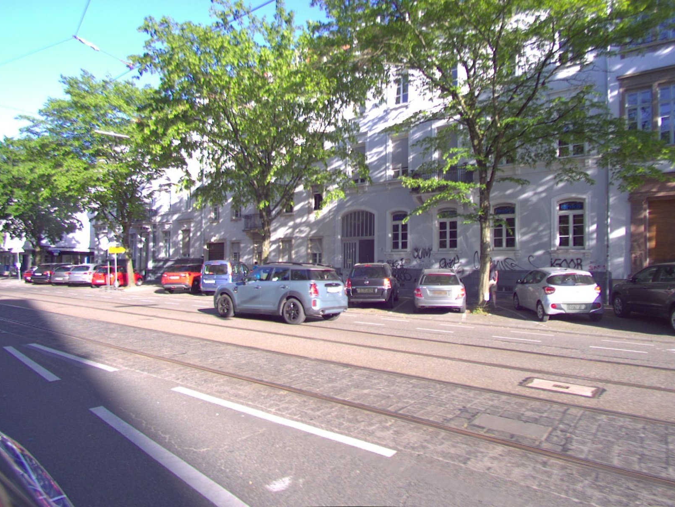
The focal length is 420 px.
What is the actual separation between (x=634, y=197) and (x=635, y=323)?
5.97 metres

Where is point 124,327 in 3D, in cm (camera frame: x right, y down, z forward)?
(-516, 175, 1046)

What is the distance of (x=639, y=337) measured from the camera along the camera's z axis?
31.3 ft

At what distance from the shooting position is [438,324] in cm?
1200

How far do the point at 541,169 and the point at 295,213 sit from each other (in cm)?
1415

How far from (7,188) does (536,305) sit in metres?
39.5

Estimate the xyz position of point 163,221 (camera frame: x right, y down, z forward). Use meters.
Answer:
(-14.35, -2.60, 35.60)

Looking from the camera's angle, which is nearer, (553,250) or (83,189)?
(553,250)

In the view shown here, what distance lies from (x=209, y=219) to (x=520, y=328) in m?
25.4

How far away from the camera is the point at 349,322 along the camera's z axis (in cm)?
1172

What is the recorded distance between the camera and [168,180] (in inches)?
1384

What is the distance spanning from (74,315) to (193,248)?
2004 centimetres

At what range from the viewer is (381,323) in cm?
1216

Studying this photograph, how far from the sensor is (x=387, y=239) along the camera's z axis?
71.4 ft

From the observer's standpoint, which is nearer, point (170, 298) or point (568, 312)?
point (568, 312)

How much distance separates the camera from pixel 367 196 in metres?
22.7

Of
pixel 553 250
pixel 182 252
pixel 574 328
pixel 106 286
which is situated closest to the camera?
pixel 574 328

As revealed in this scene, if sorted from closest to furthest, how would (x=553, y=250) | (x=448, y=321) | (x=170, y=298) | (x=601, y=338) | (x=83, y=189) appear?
(x=601, y=338) < (x=448, y=321) < (x=553, y=250) < (x=170, y=298) < (x=83, y=189)

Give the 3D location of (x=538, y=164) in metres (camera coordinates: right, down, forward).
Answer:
(8.40, -3.59, 17.22)

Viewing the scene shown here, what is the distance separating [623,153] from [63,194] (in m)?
29.8

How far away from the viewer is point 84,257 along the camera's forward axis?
182 feet

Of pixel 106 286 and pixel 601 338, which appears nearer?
pixel 601 338

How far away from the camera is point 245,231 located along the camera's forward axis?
2890 cm
